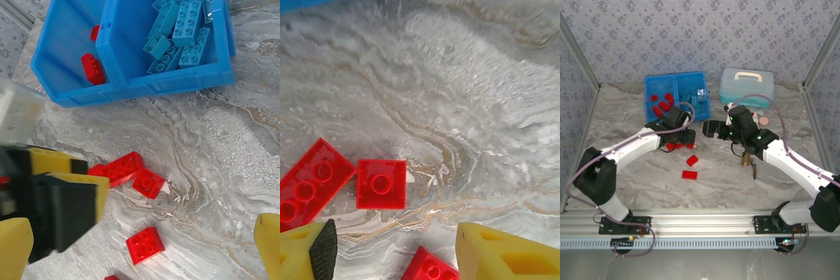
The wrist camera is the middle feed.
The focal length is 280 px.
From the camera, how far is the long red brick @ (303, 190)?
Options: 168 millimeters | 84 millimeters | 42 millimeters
168 millimeters
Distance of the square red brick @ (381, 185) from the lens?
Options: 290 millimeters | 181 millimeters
181 millimeters
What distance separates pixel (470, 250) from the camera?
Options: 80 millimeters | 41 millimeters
80 millimeters
